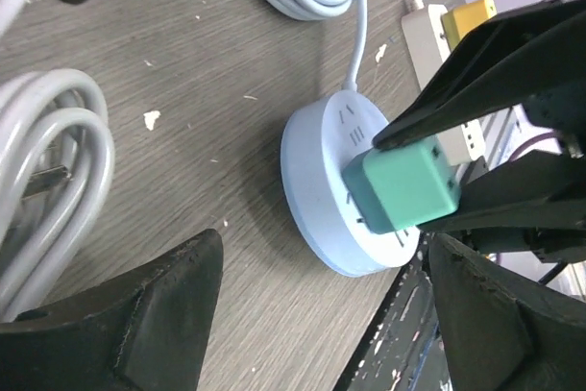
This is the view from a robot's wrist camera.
If the camera were level and pointing due south, would the yellow plug at pixel (465, 16) be toward the west or east?

West

Compared with the round white socket hub at pixel (332, 129), which side edge of the frame is the yellow plug at pixel (465, 16) farther from, left or right?

Left

If a function returns true when its first argument is farther from the camera, does `check(the round white socket hub at pixel (332, 129), the yellow plug at pixel (465, 16))` return true?

No

